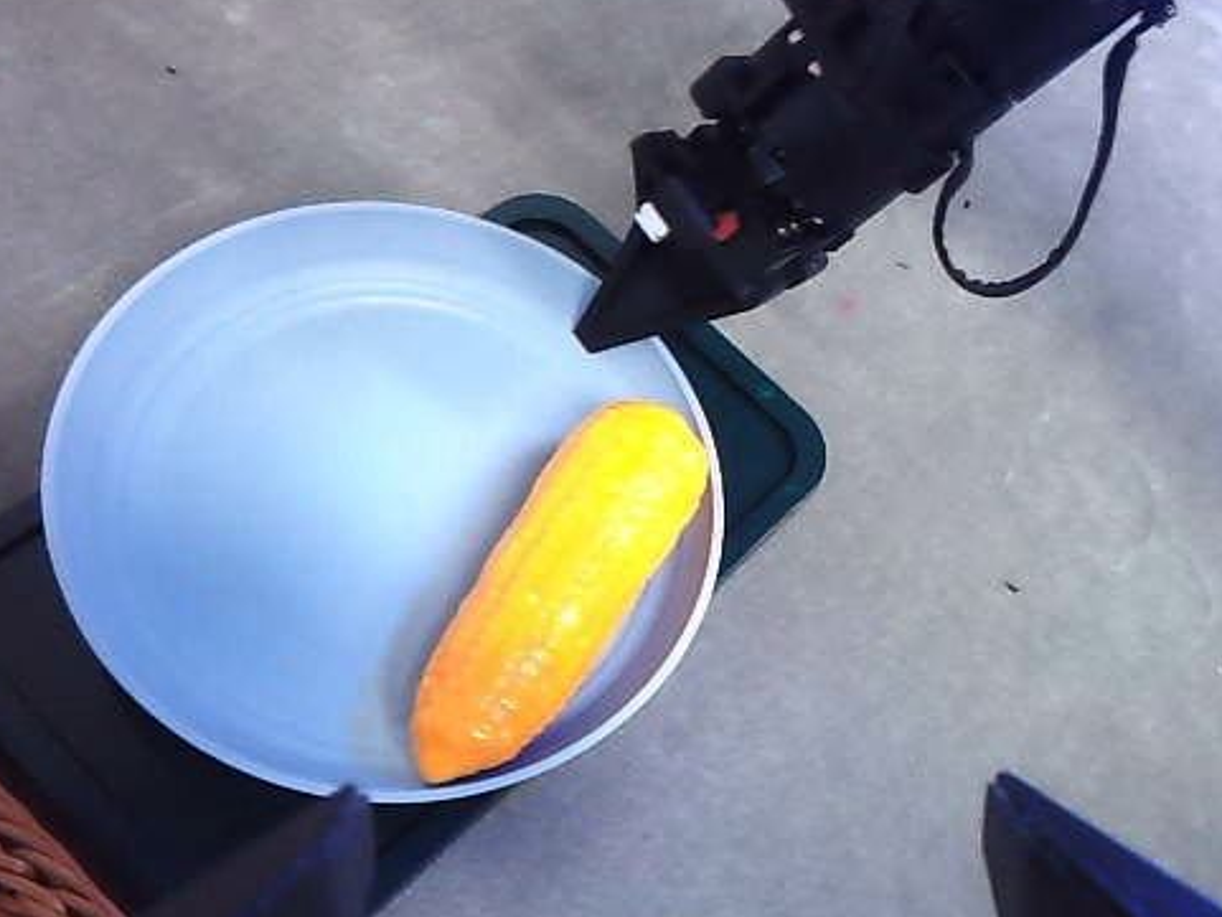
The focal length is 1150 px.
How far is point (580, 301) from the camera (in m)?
0.399
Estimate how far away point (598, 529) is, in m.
0.345
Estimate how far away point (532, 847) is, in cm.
34.9
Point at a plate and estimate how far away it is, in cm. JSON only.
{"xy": [303, 425], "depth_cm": 38.4}
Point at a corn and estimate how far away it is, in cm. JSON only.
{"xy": [616, 496], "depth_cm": 34.9}
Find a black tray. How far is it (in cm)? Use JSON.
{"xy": [146, 811], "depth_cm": 32.5}
